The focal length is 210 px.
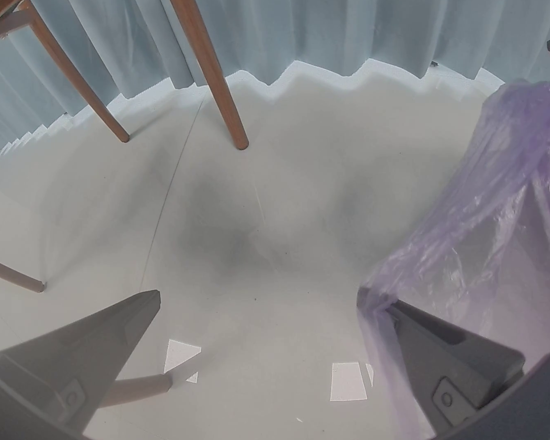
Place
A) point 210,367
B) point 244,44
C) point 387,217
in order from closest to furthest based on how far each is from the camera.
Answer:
point 210,367, point 387,217, point 244,44

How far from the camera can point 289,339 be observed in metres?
0.265

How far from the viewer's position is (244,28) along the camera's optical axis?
1.137ft

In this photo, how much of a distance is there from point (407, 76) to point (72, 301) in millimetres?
939

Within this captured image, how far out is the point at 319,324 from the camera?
0.269 m

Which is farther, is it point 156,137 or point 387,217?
point 156,137

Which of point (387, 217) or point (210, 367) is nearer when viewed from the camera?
point (210, 367)

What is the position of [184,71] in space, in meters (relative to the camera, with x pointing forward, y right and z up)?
(0.418, -0.221, 0.364)

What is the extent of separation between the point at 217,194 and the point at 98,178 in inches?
13.47

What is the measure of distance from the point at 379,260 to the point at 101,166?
637 mm

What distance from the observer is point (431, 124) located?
1.220 feet

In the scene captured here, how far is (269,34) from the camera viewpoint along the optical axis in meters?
0.350

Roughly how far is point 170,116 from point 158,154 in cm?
13.3

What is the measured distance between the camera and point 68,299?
0.999 ft

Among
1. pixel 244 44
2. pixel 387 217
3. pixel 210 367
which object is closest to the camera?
pixel 210 367

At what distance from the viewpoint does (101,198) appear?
0.391 metres

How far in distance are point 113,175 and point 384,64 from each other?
777 mm

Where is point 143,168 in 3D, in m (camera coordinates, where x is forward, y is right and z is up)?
(0.410, -0.292, 0.108)

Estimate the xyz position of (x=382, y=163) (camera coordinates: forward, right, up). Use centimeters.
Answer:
(35.3, 19.4, 9.6)

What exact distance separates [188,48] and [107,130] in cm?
36.2

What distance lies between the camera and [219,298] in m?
0.295

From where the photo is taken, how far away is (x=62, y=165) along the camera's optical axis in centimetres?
45.8
